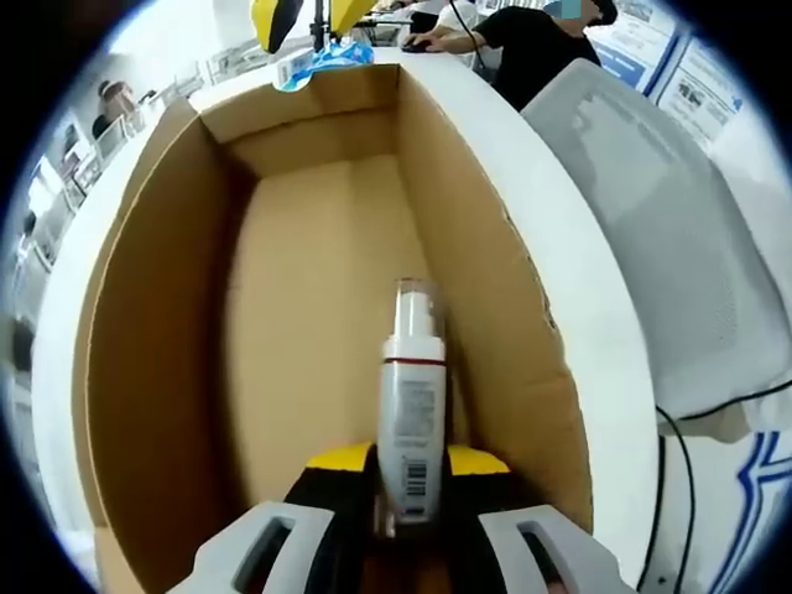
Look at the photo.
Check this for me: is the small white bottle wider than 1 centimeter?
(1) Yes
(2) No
1
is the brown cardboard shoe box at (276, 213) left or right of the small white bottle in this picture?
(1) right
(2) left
2
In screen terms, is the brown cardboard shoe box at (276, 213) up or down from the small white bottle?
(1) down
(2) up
2
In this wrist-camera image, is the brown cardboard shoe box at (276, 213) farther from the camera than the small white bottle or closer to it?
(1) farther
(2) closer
1
